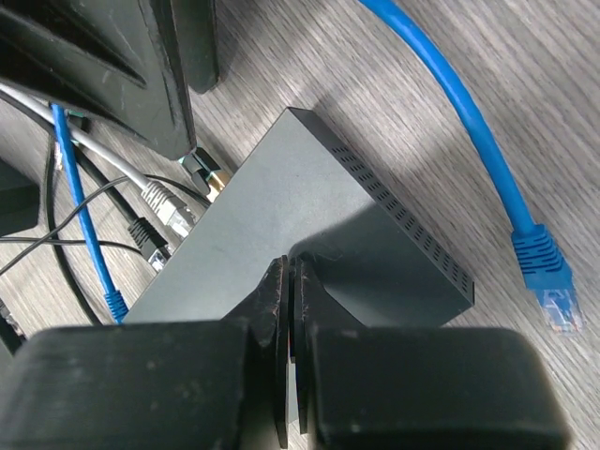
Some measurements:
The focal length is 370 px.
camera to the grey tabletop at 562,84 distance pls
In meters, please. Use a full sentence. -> Relative to the camera, the grey tabletop at 562,84 sits at a depth of 0.121 meters.
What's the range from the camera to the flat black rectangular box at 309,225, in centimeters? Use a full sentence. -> In this image, the depth of the flat black rectangular box at 309,225 is roughly 14.5 centimeters.
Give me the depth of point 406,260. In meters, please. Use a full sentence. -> The depth of point 406,260 is 0.133 meters.
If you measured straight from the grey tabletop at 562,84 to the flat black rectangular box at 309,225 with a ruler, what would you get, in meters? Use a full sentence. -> The straight-line distance between the grey tabletop at 562,84 and the flat black rectangular box at 309,225 is 0.099 meters.
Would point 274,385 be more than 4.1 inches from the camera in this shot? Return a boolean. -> false
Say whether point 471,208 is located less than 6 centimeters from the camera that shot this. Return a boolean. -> false
